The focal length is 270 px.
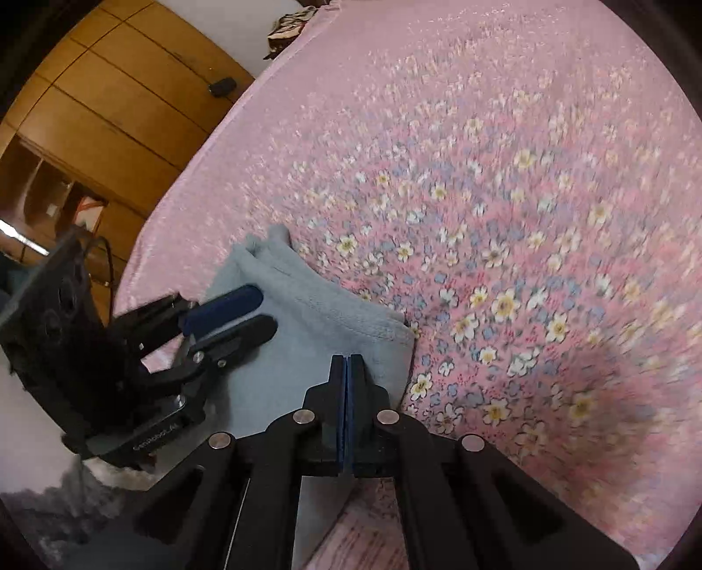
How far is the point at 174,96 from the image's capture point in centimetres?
144.4

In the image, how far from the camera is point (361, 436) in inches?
2.86

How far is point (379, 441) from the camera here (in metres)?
0.071

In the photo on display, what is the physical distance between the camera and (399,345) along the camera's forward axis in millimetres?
108

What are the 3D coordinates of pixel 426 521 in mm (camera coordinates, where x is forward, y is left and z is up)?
(40, -16, -47)

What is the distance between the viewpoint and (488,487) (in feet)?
0.154

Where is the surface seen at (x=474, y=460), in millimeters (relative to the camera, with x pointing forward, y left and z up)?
(57, -33, -44)

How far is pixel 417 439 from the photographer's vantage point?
65 mm

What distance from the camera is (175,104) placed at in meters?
1.479

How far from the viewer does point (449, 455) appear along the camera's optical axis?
0.063 meters

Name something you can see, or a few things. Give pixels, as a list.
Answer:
- pants (307, 316)
